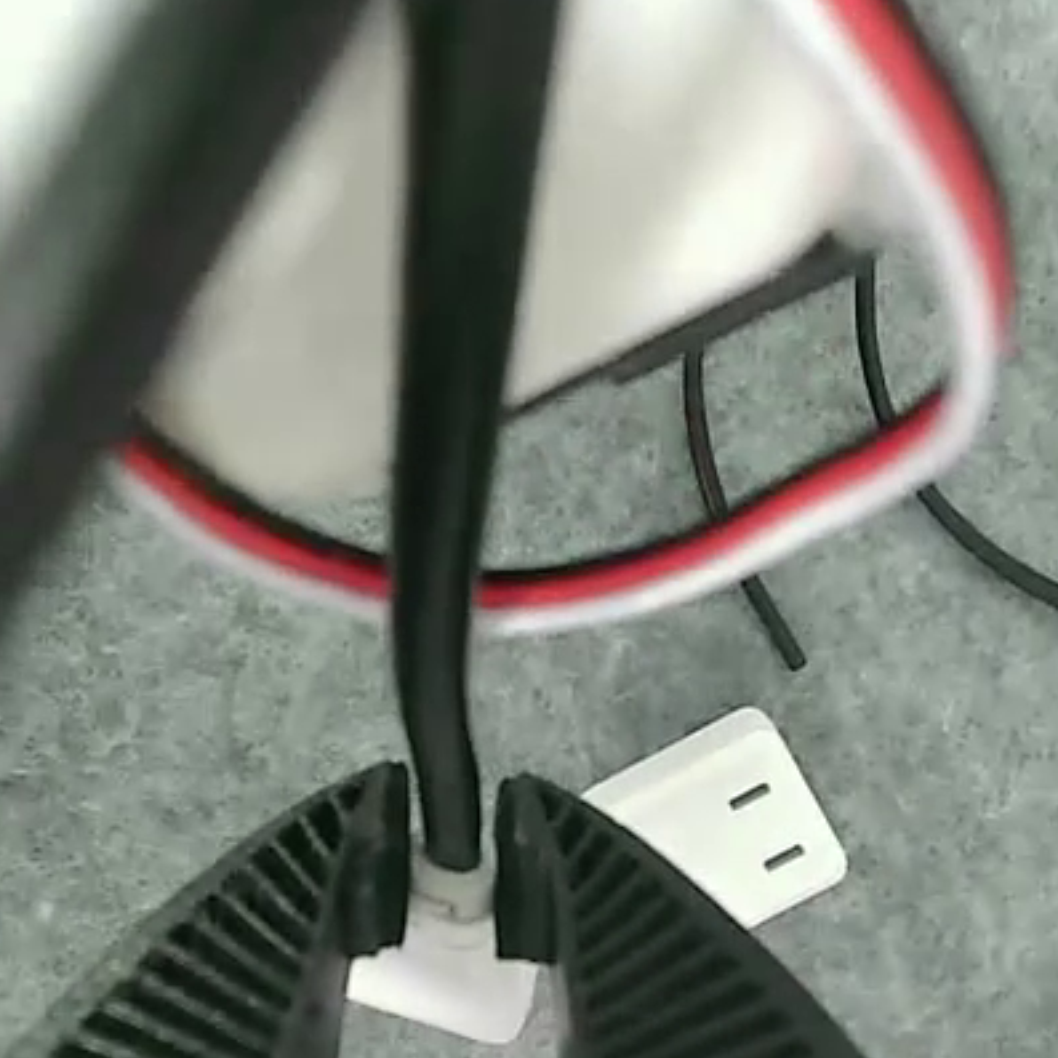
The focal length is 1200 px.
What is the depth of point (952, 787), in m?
0.23
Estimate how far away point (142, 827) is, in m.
0.21
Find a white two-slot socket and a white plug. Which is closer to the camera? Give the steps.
White two-slot socket: pixel (731, 811), depth: about 21.8 cm
White plug: pixel (433, 987), depth: about 13.2 cm
Depths: 13.2 < 21.8
Closer: white plug
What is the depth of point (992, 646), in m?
0.23
